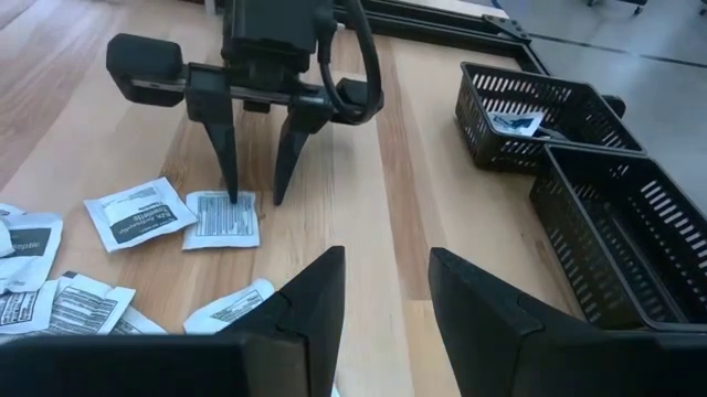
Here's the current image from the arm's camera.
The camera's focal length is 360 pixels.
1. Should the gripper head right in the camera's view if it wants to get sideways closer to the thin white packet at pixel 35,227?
no
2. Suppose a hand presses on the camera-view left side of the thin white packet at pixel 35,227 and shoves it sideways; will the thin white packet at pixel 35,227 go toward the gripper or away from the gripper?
toward the gripper
